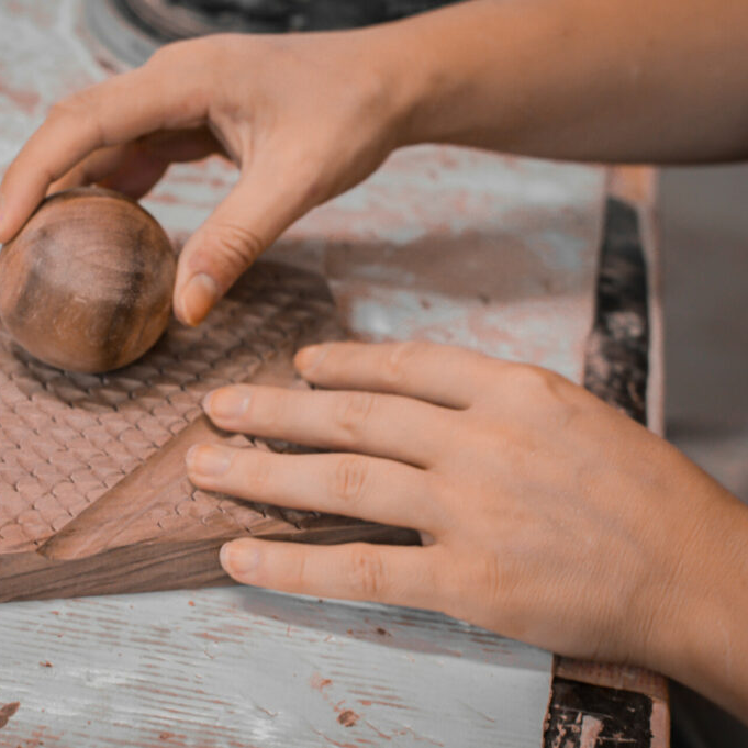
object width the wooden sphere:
59 mm.
